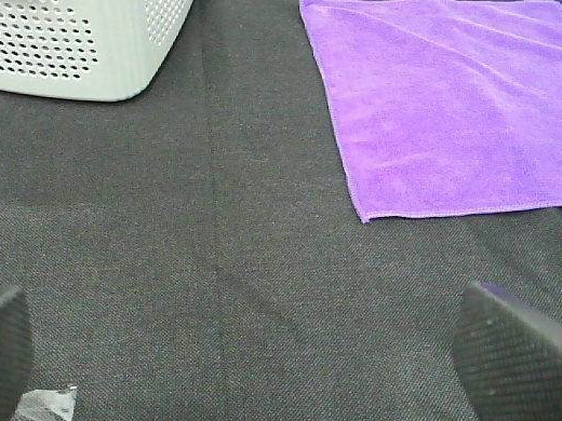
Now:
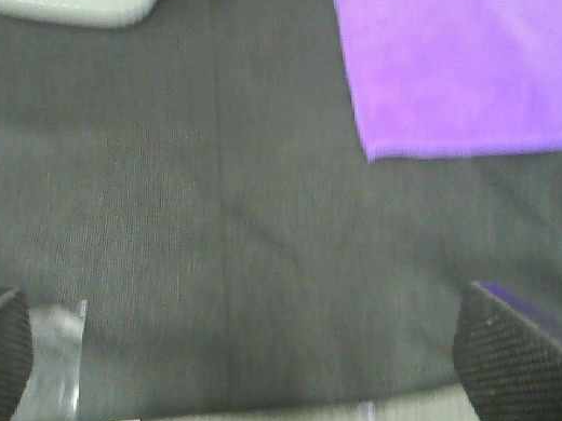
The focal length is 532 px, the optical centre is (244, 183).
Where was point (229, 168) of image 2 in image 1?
[225, 238]
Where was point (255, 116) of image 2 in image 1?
[250, 185]
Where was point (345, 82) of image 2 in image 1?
[336, 151]
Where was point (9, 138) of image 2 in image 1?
[5, 214]
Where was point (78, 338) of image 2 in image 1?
[70, 420]
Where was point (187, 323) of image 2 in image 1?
[184, 400]
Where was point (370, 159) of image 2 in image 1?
[364, 224]
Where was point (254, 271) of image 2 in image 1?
[253, 343]
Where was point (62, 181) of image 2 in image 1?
[57, 255]
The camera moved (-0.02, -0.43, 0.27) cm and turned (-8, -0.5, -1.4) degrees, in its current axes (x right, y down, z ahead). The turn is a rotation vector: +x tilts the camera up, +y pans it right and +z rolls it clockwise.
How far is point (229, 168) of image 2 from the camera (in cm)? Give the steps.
Same point in image 1: (225, 238)
Lens distortion: small
With the camera's turn undone = (225, 238) rotated by (8, 0.5, 1.4) degrees = (229, 163)
Shift in y = 163 - 168 = -5 px, too small to triangulate
Estimated depth ≈ 42.3 cm
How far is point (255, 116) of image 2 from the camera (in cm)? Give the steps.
Same point in image 1: (250, 185)
Lens distortion: small
With the camera's turn undone = (250, 185) rotated by (8, 0.5, 1.4) degrees = (256, 110)
Shift in y = 110 - 116 = -6 px, too small to triangulate
Estimated depth ≈ 44.8 cm
